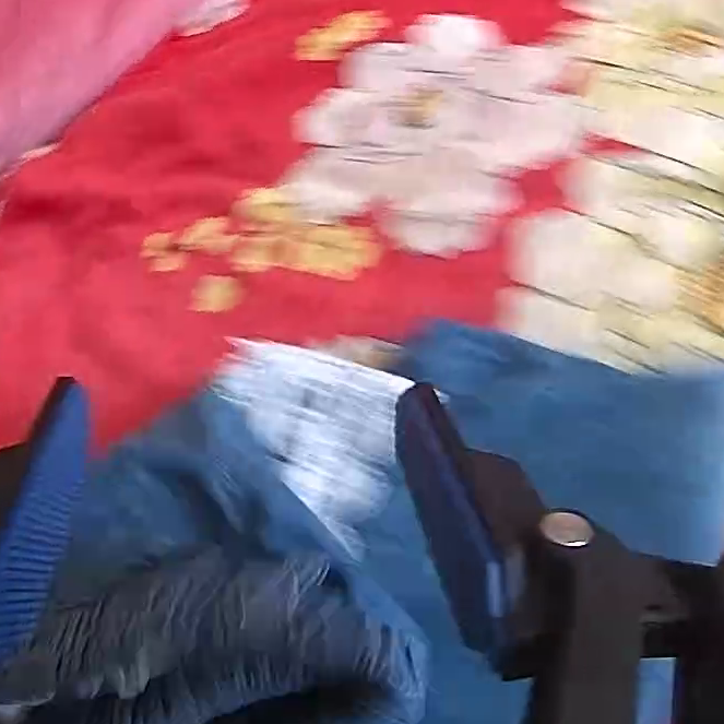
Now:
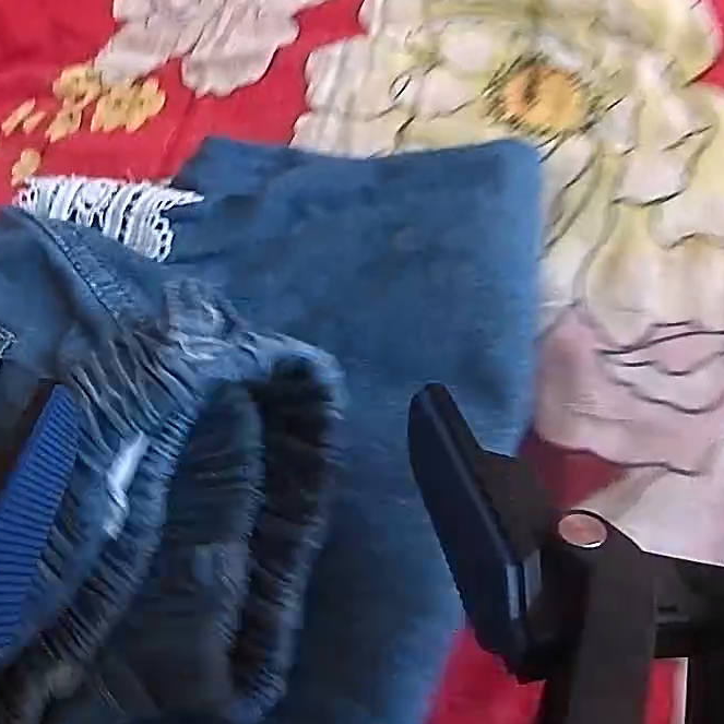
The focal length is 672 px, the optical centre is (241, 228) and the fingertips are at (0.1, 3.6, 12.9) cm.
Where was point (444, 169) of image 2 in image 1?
[671, 394]
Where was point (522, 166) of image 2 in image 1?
out of view
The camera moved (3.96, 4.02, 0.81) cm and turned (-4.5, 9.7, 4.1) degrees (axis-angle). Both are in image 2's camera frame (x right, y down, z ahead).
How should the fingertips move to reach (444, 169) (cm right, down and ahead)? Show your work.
Same point in image 1: (671, 394)
Lens distortion: too large to triangulate
Depth by eye ≈ 17.0 cm
Right of the camera ≈ 5.3 cm
Down from the camera ≈ -1.5 cm
Offset = (right, down, depth) − fingertips = (5.3, -1.5, 17.0) − (0.1, 3.6, 12.9) = (5.2, -5.1, 4.1) cm
Is that point where the fingertips would close? no
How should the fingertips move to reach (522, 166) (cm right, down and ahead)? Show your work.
Same point in image 1: out of view, so can't triangulate
Depth by eye ≈ 16.5 cm
Right of the camera ≈ 7.4 cm
Down from the camera ≈ -1.6 cm
Offset = (right, down, depth) − fingertips = (7.4, -1.6, 16.5) − (0.1, 3.6, 12.9) = (7.3, -5.2, 3.6) cm
Is that point where the fingertips would close? no
